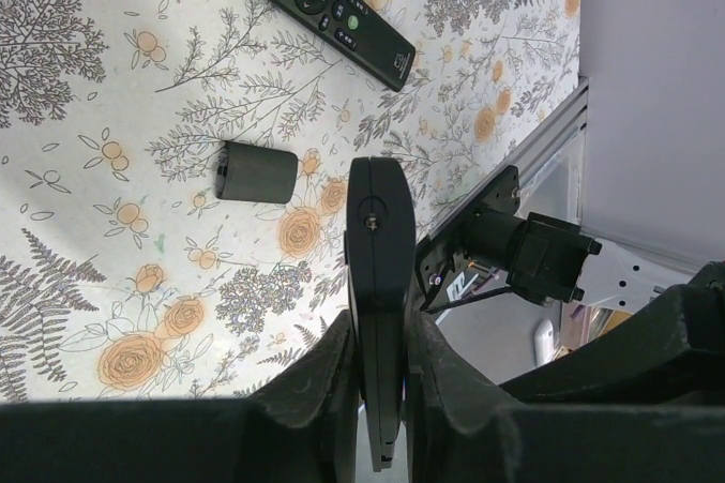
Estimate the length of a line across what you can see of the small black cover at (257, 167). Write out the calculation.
Physical span: about 3.6 cm
Edge pixels: (252, 201), (261, 148)
Span in the image = sqrt((261 - 252)^2 + (201 - 148)^2) = 54 px
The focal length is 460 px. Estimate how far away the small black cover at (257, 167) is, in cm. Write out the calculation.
Depth = focal length * physical span / span in the image = 460 * 3.6 / 54 = 30.7 cm
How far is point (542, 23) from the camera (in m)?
0.533
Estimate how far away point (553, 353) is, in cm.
93.5
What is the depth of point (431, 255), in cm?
49.7
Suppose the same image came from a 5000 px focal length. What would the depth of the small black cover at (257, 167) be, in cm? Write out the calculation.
Depth = focal length * physical span / span in the image = 5000 * 3.6 / 54 = 333.3 cm
